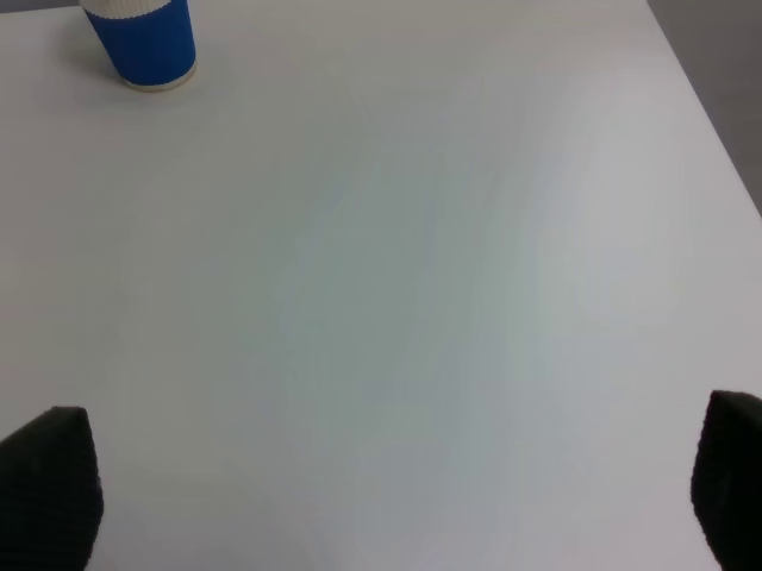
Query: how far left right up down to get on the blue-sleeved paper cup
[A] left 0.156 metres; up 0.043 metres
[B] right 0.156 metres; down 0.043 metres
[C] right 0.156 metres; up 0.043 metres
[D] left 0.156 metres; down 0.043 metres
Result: [A] left 0.156 metres; up 0.043 metres
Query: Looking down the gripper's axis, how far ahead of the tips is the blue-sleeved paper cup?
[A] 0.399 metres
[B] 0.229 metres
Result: [A] 0.399 metres
